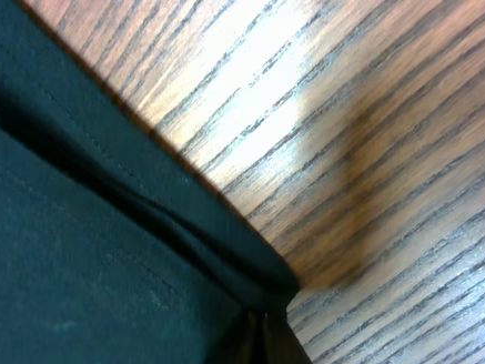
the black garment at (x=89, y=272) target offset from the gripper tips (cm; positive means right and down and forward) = -5.4, -0.2, +2.3
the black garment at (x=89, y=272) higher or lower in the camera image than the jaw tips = higher
